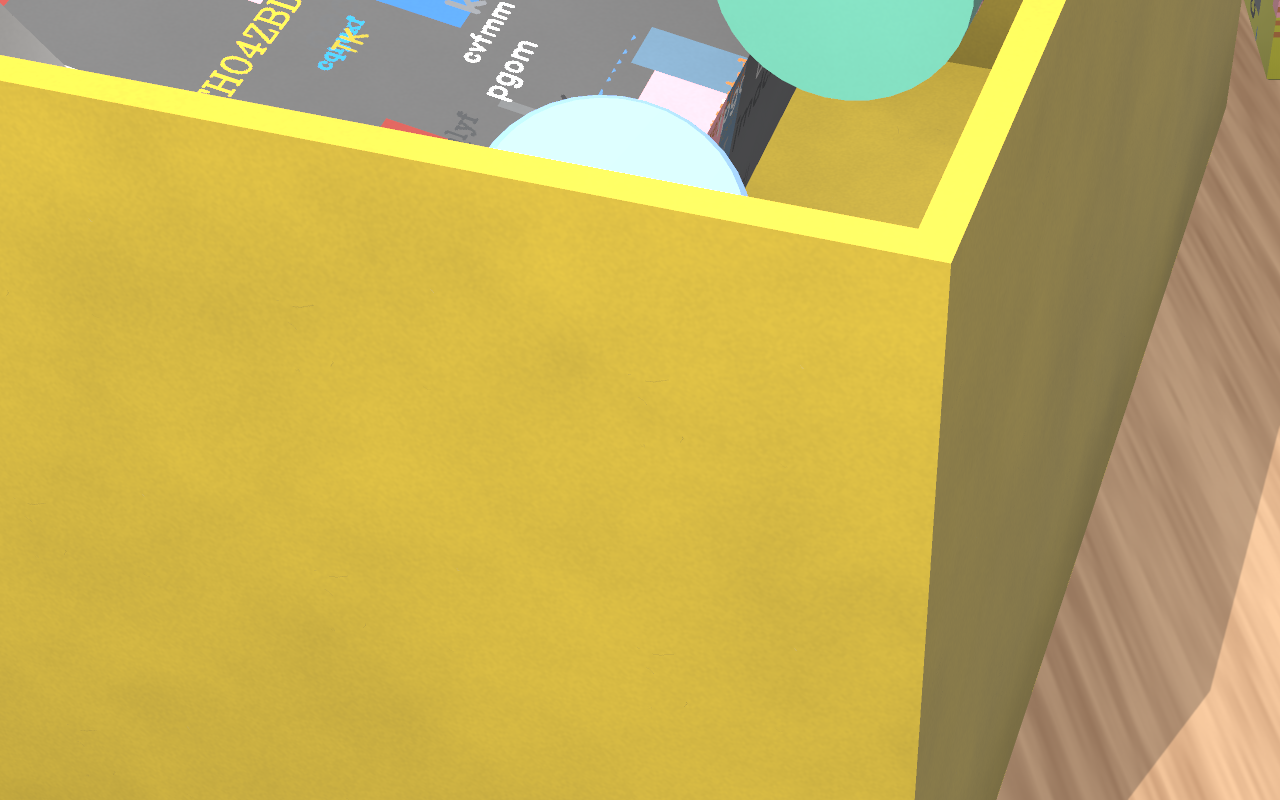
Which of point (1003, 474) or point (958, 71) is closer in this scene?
point (1003, 474)

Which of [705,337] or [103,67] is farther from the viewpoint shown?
[103,67]

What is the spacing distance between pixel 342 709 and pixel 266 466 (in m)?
0.049

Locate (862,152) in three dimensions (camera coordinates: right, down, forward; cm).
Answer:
(5.2, -5.8, 62.2)

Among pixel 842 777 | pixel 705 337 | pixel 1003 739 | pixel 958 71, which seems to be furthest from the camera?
pixel 958 71

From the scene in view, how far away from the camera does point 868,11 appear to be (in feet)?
1.563

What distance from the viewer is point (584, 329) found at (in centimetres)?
34.1

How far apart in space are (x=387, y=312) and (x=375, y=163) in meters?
0.024

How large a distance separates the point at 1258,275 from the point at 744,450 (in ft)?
0.902

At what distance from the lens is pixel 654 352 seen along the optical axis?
0.339 m

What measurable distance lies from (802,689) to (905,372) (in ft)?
0.203

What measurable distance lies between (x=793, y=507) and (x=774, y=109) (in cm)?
23.0

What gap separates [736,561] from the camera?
358 millimetres

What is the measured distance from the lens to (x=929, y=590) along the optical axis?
35.0 cm

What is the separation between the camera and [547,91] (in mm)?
493

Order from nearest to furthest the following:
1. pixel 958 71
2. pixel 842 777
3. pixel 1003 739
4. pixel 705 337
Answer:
pixel 705 337, pixel 842 777, pixel 1003 739, pixel 958 71

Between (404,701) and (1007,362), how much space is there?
0.344 feet

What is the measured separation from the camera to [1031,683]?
48.9 cm

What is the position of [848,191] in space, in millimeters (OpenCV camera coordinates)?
(48, -48, 610)

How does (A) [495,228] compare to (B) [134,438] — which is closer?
(A) [495,228]

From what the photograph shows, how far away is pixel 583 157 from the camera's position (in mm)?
418

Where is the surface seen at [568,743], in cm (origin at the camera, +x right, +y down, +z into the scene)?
(-1.1, 5.1, 39.4)

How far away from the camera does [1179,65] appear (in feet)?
1.693
